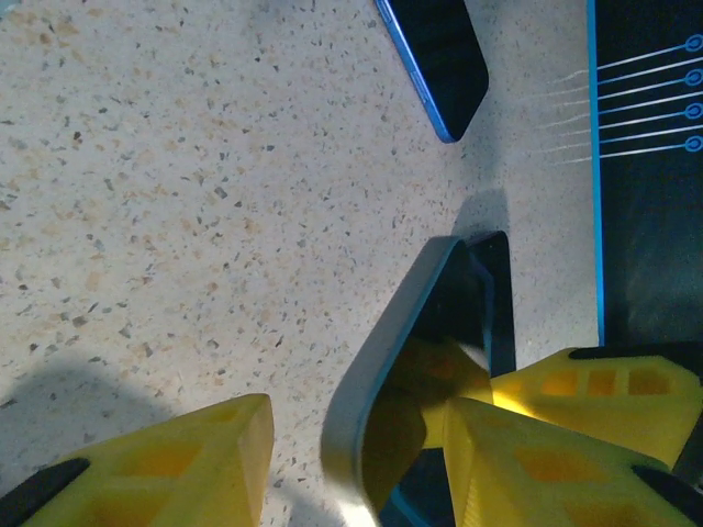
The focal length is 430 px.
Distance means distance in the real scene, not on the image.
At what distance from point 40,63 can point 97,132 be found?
20 mm

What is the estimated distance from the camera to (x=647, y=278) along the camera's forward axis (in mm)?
541

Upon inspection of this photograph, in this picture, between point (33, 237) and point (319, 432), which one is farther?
point (319, 432)

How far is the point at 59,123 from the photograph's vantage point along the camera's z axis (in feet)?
0.368

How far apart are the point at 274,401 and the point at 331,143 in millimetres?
110

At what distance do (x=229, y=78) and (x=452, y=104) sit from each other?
141 mm

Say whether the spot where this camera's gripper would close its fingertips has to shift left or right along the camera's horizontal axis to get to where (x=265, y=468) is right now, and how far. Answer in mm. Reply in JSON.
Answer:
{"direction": "left", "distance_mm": 19}

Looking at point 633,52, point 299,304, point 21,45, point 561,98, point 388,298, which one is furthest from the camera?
point 633,52

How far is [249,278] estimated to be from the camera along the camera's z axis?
0.514 ft

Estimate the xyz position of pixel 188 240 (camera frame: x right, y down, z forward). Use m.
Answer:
(-0.053, -0.007, 0.139)

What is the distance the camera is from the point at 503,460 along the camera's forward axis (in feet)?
0.211

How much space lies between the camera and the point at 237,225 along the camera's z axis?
153 mm

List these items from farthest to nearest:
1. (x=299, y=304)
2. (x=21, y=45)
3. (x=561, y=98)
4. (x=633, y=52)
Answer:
(x=633, y=52), (x=561, y=98), (x=299, y=304), (x=21, y=45)

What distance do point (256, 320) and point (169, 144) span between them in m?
0.067

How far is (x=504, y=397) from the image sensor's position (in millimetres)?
142

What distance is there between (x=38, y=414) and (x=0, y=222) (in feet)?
0.164

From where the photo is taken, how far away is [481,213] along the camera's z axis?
0.954 ft

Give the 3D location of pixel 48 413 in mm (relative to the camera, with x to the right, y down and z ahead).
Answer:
(-80, 40, 111)

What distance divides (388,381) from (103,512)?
0.046 m

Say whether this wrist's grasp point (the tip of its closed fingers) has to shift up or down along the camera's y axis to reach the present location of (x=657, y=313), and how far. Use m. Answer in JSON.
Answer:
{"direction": "down", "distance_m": 0.030}

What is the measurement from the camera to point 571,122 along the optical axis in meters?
0.441

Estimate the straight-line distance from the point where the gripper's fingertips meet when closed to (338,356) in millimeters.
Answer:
99

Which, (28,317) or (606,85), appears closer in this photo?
(28,317)

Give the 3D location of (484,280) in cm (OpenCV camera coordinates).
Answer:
(8.5, 1.1, 27.3)

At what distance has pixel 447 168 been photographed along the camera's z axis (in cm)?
25.7

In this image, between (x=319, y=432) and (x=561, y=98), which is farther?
(x=561, y=98)

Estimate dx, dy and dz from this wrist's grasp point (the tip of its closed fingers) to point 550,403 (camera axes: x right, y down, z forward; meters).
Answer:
(0.061, 0.009, 0.039)
